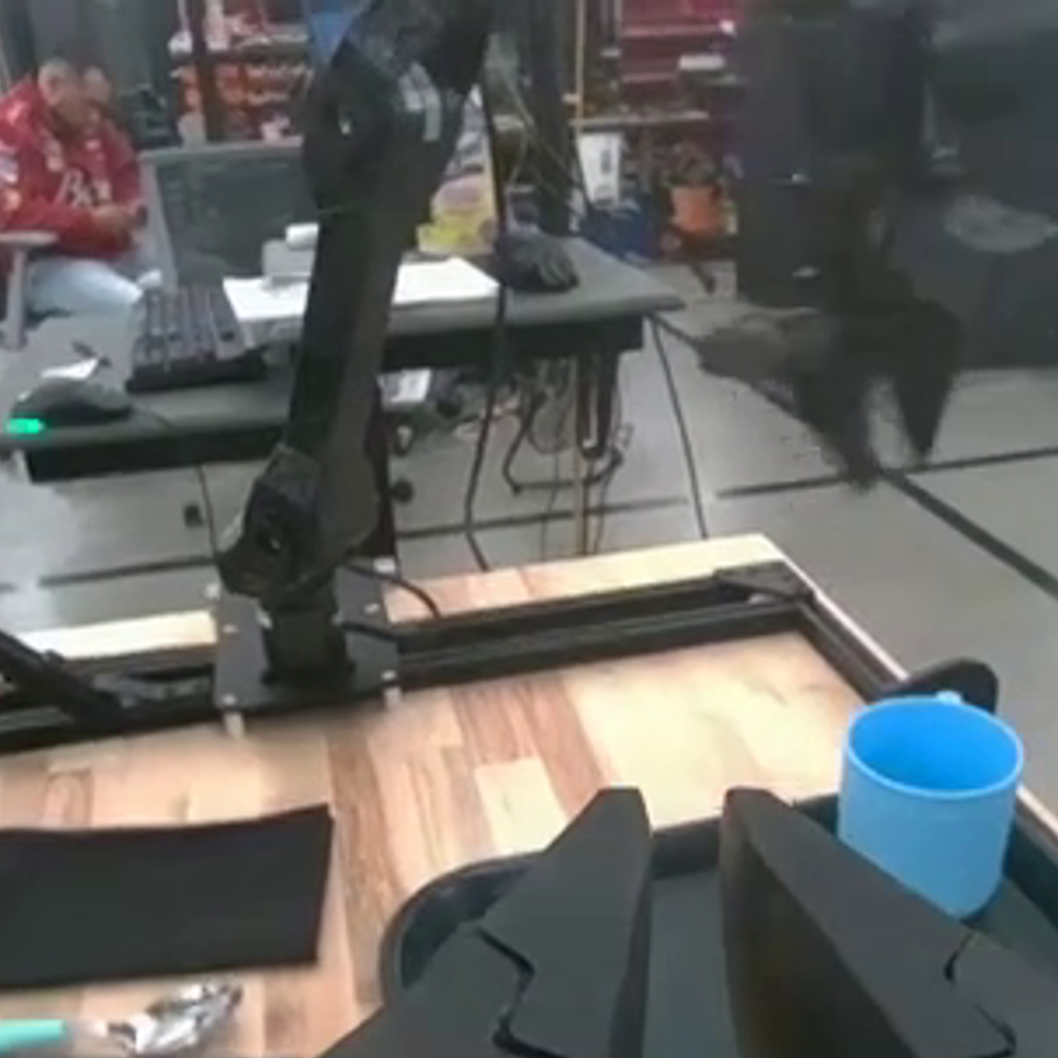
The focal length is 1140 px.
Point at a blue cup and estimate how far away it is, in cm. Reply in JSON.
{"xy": [937, 755], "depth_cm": 59.2}
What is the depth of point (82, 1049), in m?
0.53
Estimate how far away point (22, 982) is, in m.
0.56
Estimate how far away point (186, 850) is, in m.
0.65
